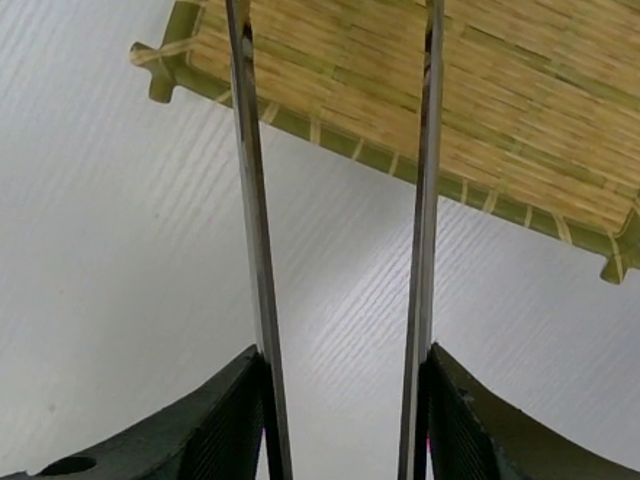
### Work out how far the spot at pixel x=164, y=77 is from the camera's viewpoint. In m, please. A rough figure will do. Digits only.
0.22

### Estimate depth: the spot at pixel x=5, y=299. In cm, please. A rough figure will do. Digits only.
28

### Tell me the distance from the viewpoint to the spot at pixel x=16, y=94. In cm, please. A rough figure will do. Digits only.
26

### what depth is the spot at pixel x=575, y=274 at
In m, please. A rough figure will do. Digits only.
0.26

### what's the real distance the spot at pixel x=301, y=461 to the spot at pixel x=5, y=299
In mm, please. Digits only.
167

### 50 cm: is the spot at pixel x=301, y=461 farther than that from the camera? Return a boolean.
False

